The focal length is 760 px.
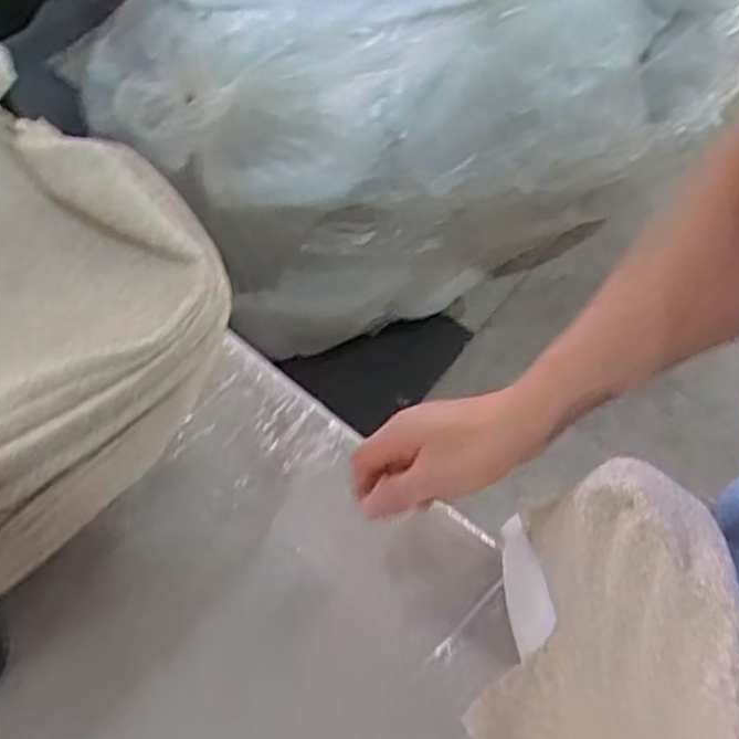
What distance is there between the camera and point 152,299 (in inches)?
21.68

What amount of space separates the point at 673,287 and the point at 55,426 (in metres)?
0.40

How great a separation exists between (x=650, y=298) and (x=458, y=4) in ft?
2.56

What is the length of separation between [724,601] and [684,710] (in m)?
0.06

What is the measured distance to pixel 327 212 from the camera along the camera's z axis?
1.13 metres

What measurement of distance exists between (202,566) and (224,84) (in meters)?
0.73

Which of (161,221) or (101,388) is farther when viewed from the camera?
(161,221)

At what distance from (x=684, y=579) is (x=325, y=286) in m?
0.92

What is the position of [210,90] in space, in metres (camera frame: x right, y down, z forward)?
(-0.225, -0.400, 1.076)

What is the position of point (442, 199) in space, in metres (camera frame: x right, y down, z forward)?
(0.112, -0.262, 1.137)

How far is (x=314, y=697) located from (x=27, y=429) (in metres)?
0.27

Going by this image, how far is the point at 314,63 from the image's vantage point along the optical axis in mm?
1034

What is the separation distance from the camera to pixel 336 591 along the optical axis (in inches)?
23.02

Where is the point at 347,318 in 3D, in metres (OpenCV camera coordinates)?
(-0.035, -0.088, 1.279)

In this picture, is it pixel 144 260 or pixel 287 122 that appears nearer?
pixel 144 260

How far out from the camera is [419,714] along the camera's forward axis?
1.828ft

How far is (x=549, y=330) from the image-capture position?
4.892 feet

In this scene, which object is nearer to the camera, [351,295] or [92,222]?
[92,222]

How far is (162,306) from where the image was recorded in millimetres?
542

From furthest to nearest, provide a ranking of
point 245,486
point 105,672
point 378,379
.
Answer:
point 378,379 → point 245,486 → point 105,672

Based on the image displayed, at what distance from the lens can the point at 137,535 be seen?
1.998 ft

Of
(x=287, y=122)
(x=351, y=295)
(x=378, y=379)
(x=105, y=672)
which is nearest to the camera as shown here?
(x=105, y=672)

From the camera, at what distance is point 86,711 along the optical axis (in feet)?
1.83
